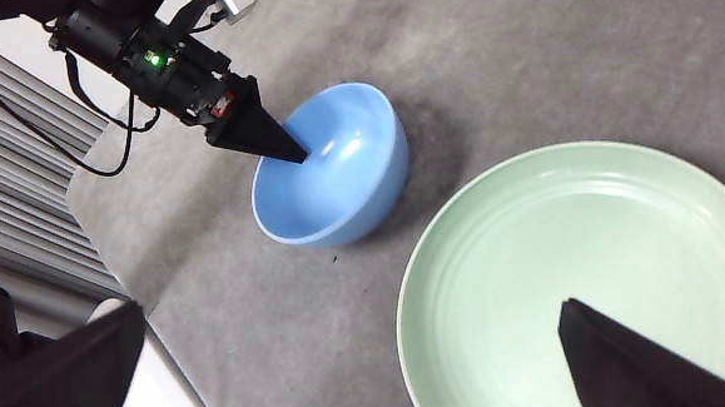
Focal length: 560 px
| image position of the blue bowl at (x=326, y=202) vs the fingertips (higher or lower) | higher |
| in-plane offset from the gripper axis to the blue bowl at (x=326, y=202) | left by 2.1 cm, down by 10.8 cm |
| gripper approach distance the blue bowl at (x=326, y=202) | 31.6 cm |
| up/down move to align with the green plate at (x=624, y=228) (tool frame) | down by 6.9 cm |
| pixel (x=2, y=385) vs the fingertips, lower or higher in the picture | lower |
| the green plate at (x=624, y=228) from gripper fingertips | 25.2 cm |
